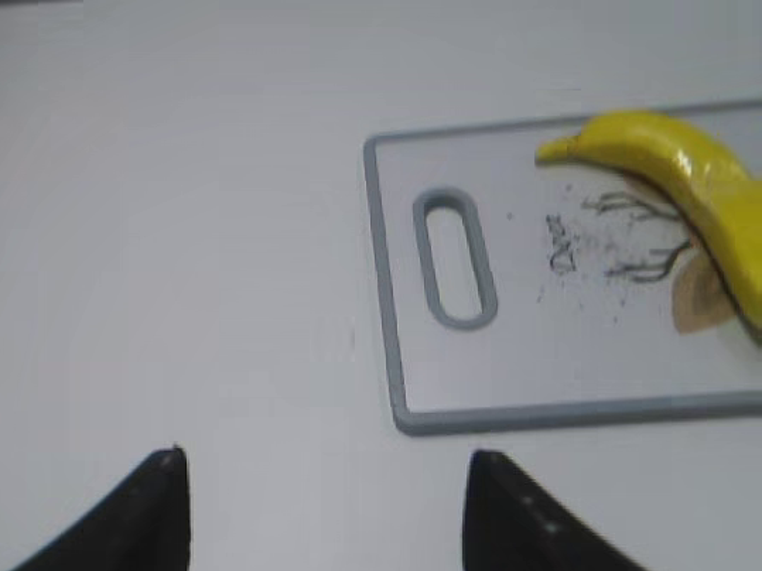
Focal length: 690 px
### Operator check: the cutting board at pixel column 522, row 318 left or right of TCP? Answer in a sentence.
With the gripper as reference, the cutting board at pixel column 522, row 318 sits to the right.

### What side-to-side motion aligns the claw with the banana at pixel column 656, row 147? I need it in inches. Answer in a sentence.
Seen from the wrist camera, the banana at pixel column 656, row 147 is offset from the fingertips by 8.0 in to the right.

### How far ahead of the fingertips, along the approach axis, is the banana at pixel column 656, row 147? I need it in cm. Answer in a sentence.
The forward offset of the banana at pixel column 656, row 147 from the gripper's fingertips along the approach axis is 33.5 cm.

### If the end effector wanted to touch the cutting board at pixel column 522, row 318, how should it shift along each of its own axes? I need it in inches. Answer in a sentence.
Go 4.5 in to the right, 2.6 in down and 10.7 in forward.

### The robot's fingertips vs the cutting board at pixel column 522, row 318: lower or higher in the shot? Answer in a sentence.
In the shot, the robot's fingertips appear lower than the cutting board at pixel column 522, row 318.

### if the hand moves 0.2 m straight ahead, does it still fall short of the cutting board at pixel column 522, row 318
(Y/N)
Y

